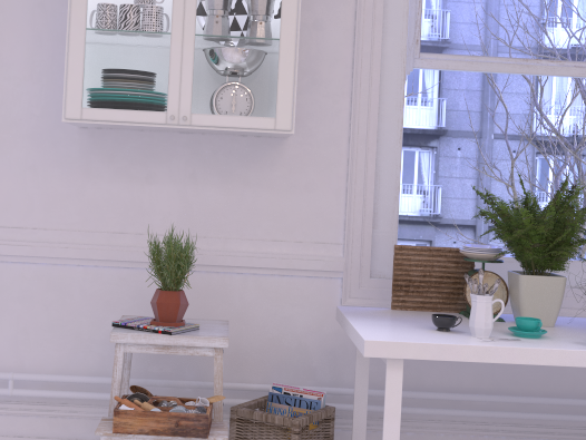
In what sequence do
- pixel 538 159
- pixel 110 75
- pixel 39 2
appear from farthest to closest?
pixel 538 159, pixel 39 2, pixel 110 75

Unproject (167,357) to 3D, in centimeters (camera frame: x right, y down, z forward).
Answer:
(-49, 54, 390)

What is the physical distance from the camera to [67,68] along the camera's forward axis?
3426mm

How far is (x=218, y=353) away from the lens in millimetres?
3340

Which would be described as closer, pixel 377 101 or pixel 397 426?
pixel 397 426

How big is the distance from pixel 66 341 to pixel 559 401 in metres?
1.94

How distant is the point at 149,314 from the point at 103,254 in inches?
11.8

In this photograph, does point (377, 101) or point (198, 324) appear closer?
point (198, 324)

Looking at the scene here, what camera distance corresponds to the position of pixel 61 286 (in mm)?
3853

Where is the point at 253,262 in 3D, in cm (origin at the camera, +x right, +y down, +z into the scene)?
(-16, 16, 388)

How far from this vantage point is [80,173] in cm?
384

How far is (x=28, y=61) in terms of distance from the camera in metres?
3.80

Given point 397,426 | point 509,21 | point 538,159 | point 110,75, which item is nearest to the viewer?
point 397,426

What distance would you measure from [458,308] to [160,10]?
4.97 feet

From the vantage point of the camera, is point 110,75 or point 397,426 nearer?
point 397,426

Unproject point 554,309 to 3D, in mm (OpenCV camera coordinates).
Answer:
(880, 299, 3395)

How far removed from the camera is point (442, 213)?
7.33m

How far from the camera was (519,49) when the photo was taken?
408 cm

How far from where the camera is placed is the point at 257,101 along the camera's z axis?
348 cm

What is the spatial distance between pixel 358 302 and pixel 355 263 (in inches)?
6.0

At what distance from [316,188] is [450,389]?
3.13 feet

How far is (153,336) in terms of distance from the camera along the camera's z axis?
3.31 meters

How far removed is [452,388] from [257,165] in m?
1.17
